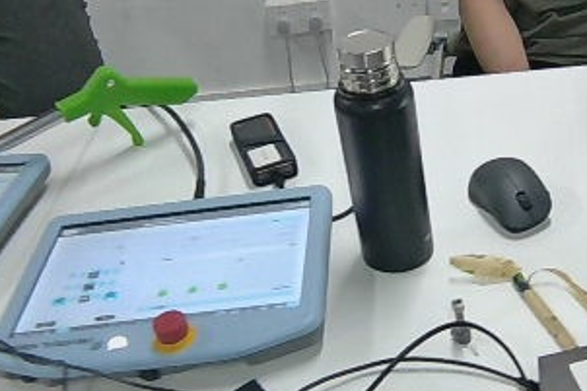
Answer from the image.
the dark bottle at pixel <378, 123> how wide
Answer: The dark bottle at pixel <378, 123>: about 6.4 centimeters.
Can you tell how far the dark bottle at pixel <378, 123> is from the camera?
Answer: 75.8 centimeters from the camera.
